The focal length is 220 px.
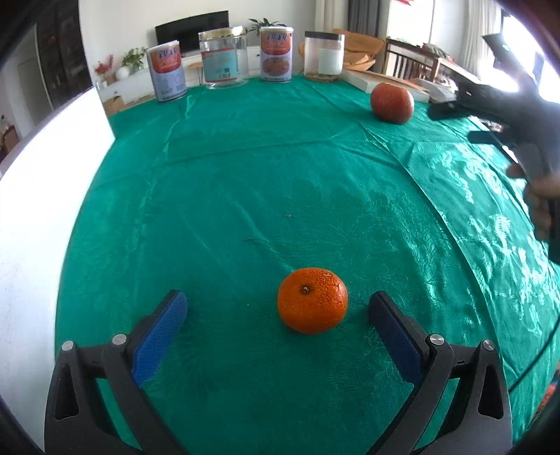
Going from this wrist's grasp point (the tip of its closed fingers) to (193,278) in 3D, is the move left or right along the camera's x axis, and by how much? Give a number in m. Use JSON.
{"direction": "left", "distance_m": 0.050}

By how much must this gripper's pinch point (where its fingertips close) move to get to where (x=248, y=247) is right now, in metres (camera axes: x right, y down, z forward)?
(-0.018, -0.025, 0.003)

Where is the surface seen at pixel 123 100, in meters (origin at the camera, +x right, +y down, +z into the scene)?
(-1.861, -1.588, 1.744)

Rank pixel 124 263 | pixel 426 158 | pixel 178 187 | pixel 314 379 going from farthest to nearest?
pixel 426 158 > pixel 178 187 > pixel 124 263 > pixel 314 379

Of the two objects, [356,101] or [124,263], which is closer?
[124,263]

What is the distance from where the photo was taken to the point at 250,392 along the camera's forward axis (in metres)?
0.083

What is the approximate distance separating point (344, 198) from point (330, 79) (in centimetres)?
36.2

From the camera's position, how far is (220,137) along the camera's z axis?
0.213 m

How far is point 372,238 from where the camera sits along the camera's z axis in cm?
13.7

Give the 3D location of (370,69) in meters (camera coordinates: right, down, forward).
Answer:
(1.025, -1.803, 1.728)

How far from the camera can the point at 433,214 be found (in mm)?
151

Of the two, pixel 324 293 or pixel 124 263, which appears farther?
pixel 124 263

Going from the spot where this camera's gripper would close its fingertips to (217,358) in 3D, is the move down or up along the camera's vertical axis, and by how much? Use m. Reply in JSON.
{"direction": "down", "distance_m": 0.030}

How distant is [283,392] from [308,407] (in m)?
0.015

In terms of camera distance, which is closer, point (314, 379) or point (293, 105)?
point (314, 379)

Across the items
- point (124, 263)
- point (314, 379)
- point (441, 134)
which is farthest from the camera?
point (441, 134)

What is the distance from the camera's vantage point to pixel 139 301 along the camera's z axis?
0.356 feet

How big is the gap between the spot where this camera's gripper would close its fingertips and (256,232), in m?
0.038

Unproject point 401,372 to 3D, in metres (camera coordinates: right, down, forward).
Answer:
(0.051, 0.058, 0.064)

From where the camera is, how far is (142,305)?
0.352ft

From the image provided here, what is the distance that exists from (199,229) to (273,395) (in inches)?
4.40

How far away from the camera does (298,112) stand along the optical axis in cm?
25.4

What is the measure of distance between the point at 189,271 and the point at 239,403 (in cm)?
8.1

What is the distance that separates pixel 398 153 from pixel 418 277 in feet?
0.494

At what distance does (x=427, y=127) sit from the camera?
0.861ft

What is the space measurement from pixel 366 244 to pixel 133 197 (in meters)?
0.195

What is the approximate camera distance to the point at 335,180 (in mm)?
171
